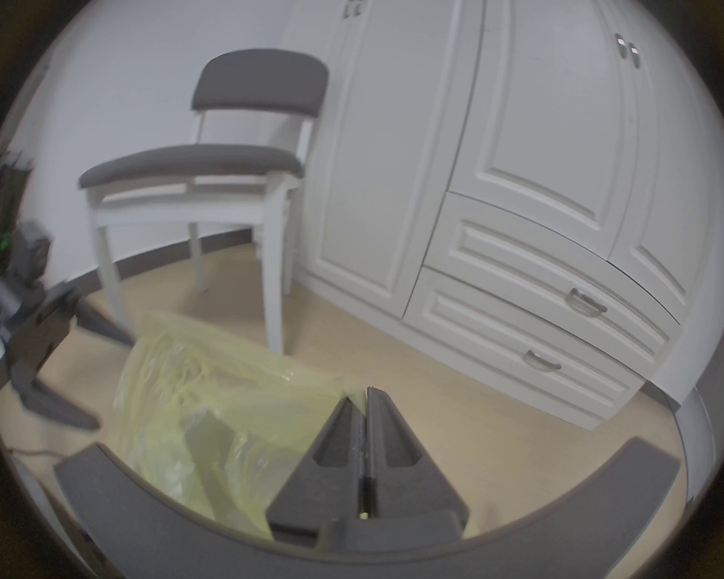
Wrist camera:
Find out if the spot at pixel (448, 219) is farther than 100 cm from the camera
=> no
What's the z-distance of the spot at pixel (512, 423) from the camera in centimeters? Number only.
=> 37.5
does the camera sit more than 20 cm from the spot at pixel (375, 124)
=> yes
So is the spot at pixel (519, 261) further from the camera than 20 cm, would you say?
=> yes
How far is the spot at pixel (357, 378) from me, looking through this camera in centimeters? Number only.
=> 46.0
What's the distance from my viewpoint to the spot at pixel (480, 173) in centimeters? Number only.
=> 33.5
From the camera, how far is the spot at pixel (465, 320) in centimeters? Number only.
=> 46.1
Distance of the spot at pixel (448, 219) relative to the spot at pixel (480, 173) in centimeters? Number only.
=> 12.4
